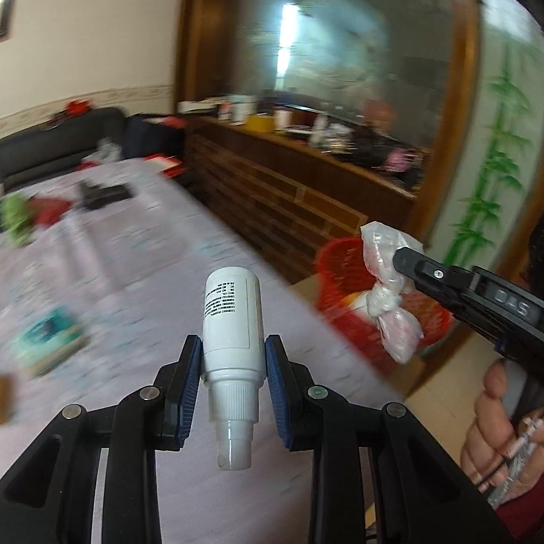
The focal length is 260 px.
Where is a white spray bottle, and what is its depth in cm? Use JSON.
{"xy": [232, 320], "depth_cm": 11.7}
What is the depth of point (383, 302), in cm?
15.1
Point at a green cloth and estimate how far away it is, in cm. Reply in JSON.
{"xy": [16, 217], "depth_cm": 36.4}
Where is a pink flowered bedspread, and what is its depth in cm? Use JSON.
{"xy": [133, 264], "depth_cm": 34.9}
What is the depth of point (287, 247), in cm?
86.4
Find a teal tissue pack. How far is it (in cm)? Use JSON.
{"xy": [52, 337], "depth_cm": 21.9}
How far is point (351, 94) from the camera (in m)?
0.61
